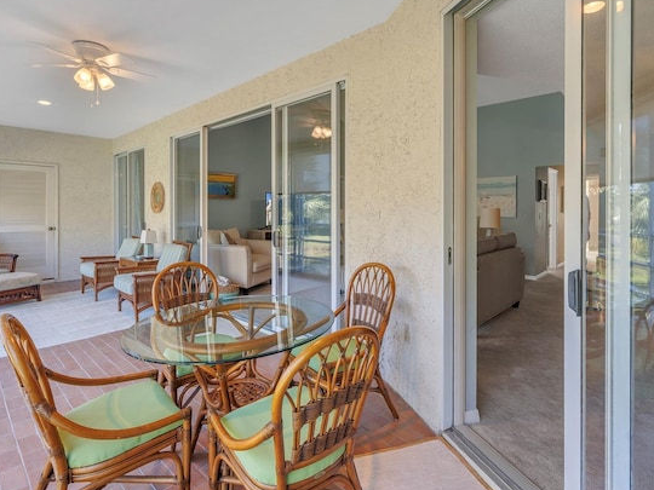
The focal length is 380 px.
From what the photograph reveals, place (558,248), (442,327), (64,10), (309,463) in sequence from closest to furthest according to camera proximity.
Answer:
(309,463) → (442,327) → (64,10) → (558,248)

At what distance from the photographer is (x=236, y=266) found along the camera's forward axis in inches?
212

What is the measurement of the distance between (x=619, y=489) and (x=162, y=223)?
5.72m

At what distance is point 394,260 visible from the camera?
2504 mm

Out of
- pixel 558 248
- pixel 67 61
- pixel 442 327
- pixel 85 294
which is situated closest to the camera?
pixel 442 327

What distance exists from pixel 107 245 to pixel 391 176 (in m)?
6.59

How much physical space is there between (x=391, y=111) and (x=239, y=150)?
18.7 ft

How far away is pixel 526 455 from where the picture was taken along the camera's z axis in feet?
6.06

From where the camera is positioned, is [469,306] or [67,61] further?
[67,61]

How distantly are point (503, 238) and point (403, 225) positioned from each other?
2.54 m

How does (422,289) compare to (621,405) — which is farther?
(422,289)

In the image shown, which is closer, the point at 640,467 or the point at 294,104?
the point at 640,467

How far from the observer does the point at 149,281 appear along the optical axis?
4.21m

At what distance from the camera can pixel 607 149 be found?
1.18 metres

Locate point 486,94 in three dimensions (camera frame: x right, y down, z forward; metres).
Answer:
(2.36, -2.22, 5.61)

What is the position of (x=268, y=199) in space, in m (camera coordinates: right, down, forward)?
(-1.23, -0.97, 7.95)

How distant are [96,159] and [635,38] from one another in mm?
7829

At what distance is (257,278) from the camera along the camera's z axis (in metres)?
5.60

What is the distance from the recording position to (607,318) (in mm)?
1185

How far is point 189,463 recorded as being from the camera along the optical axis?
57.7 inches

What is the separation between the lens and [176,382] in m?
1.84

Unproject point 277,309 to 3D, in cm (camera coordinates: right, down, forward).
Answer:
(-31, 41, 238)

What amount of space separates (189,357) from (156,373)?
1.13 feet
